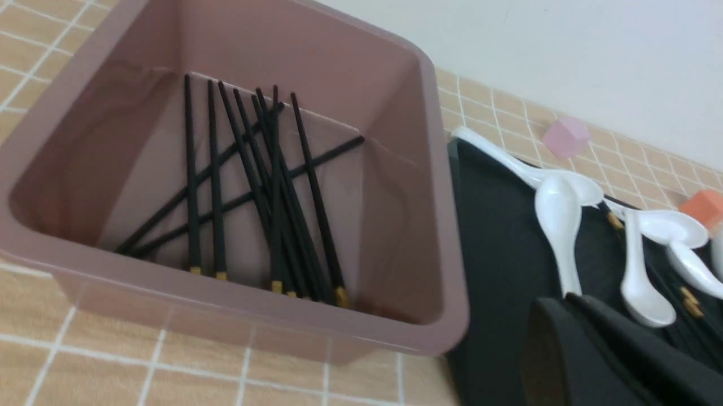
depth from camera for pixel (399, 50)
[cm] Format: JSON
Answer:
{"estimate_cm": 44.7}
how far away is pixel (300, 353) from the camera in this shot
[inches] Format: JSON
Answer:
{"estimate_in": 12.2}
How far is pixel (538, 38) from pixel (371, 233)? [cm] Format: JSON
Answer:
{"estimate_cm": 39.1}
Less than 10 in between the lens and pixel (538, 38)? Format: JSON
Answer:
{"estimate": false}
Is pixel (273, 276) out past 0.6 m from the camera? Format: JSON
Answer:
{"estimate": false}
